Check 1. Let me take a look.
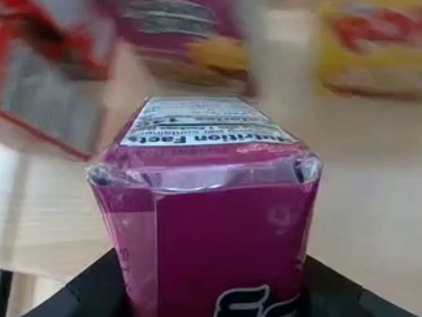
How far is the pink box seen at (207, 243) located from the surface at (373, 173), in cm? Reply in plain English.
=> The Euclidean distance from the pink box seen at (207, 243) to the surface at (373, 173) measures 20.6 centimeters.
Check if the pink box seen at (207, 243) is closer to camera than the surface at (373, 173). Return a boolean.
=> True
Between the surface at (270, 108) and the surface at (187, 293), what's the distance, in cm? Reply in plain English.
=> The surface at (187, 293) lies at a distance from the surface at (270, 108) of about 21.6 centimeters.
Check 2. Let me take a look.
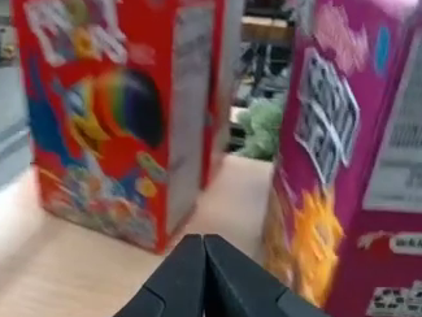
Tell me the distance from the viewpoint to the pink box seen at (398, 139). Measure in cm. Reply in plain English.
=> The pink box seen at (398, 139) sits 11.3 centimeters from the camera.
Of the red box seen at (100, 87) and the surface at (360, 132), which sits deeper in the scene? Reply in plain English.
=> Of the red box seen at (100, 87) and the surface at (360, 132), the more remote from the camera is the red box seen at (100, 87).
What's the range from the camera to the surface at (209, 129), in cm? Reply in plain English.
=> The surface at (209, 129) is at a depth of 22.2 centimeters.
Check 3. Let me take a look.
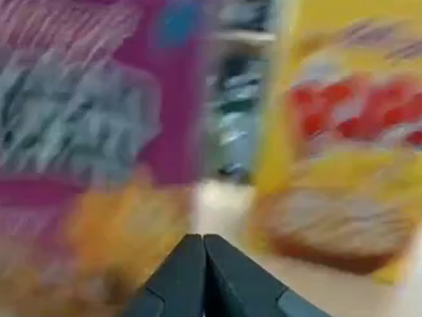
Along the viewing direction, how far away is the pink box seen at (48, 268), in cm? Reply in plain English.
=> From the lens, the pink box seen at (48, 268) is about 11.7 centimeters away.
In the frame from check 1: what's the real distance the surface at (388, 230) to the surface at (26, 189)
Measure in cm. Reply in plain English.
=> As the crow flies, the surface at (388, 230) to the surface at (26, 189) is 24.3 centimeters.
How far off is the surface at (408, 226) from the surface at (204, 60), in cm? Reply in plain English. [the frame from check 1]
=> Between the surface at (204, 60) and the surface at (408, 226), the distance is 14.6 centimeters.
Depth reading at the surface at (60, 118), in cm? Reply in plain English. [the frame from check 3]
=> The surface at (60, 118) lies at roughly 9.8 centimeters from the camera.
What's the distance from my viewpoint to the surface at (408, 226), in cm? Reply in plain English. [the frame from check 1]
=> From where the picture was taken, the surface at (408, 226) is about 24.1 centimeters away.
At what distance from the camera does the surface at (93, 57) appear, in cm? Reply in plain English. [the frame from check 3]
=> Along the camera's viewing axis, the surface at (93, 57) is 9.1 centimeters out.
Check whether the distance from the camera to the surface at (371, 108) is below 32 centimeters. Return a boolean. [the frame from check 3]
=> True
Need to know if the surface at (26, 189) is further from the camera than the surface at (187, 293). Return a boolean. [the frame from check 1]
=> True
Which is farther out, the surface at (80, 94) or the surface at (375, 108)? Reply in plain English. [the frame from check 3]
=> Of the two, the surface at (80, 94) and the surface at (375, 108), the farther is the surface at (375, 108).
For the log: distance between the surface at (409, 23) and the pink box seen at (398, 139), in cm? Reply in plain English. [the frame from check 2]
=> The real-world distance between the surface at (409, 23) and the pink box seen at (398, 139) is approximately 2.9 centimeters.
